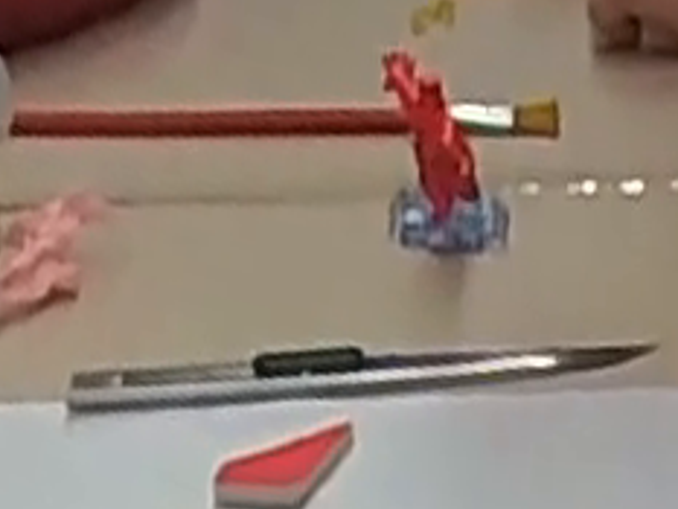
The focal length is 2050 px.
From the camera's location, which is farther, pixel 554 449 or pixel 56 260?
pixel 56 260

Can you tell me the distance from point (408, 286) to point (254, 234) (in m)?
0.049

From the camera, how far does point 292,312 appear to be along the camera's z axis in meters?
0.599

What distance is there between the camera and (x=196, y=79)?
856mm

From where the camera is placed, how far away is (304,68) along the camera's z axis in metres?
0.880

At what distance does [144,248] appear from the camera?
0.592 m

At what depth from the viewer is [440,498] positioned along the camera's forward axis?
0.479m

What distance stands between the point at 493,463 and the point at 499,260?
101mm

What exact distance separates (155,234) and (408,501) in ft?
0.489

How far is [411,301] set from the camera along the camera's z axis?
0.592 m

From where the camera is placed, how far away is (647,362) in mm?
514

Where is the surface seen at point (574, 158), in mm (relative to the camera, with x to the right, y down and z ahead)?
(70, -29, 607)

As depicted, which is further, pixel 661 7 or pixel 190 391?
pixel 661 7

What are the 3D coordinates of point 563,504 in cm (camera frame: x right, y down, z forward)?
(5.1, 5.8, 46.9)

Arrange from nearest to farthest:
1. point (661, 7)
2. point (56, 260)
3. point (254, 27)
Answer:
1. point (56, 260)
2. point (661, 7)
3. point (254, 27)

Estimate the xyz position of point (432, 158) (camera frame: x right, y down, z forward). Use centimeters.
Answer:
(2.5, -2.6, 55.7)

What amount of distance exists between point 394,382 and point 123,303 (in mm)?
104

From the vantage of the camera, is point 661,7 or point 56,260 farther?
point 661,7

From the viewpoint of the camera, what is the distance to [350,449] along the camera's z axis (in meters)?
0.492

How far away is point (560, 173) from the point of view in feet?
1.982

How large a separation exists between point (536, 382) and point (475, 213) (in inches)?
3.28

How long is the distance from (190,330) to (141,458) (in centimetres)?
8.9

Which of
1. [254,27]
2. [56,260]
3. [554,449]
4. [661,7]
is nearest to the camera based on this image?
[554,449]
